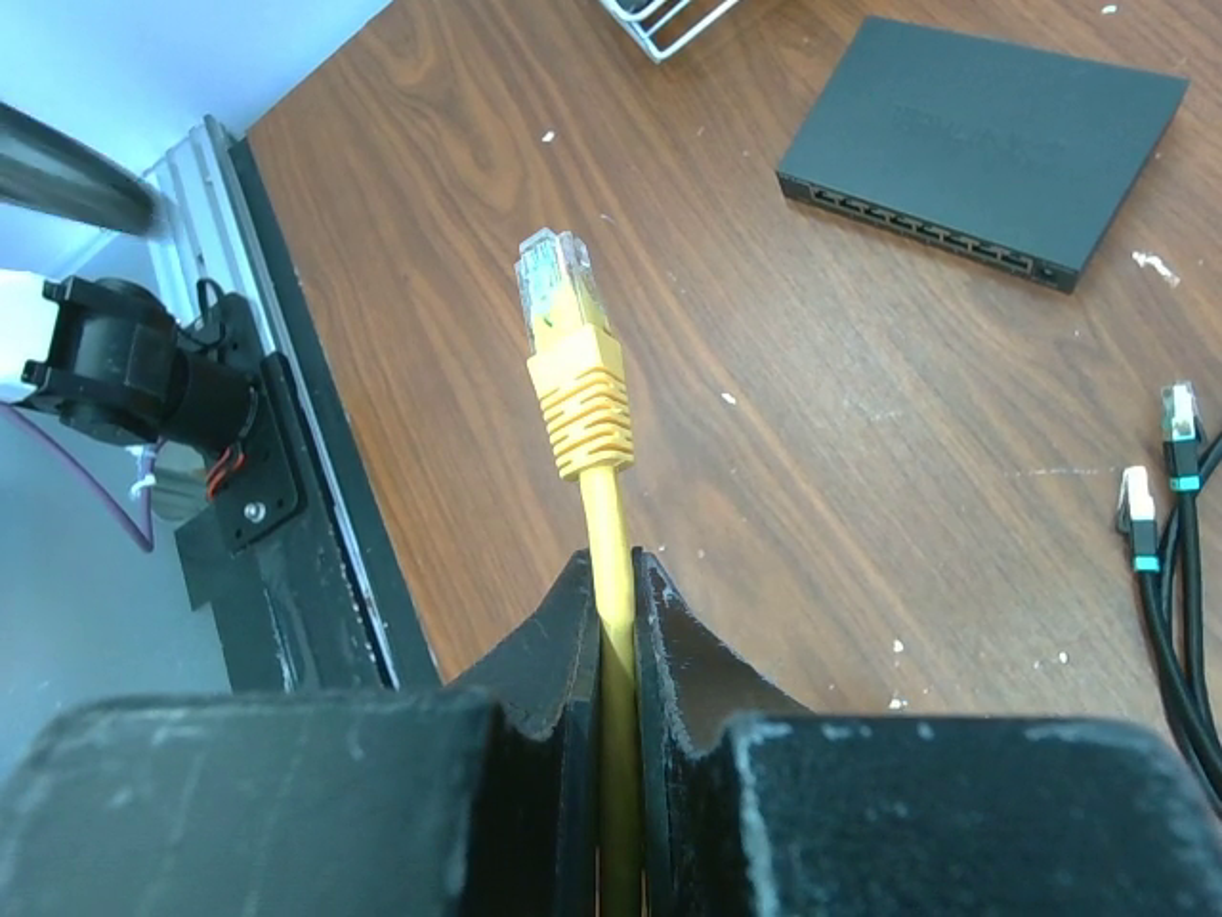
| depth of the switch seen at (984, 144) | 36.2 centimetres. |
| the plug seen at (550, 268) camera depth | 12.5 centimetres. |
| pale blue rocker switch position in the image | Can't see any pale blue rocker switch. |
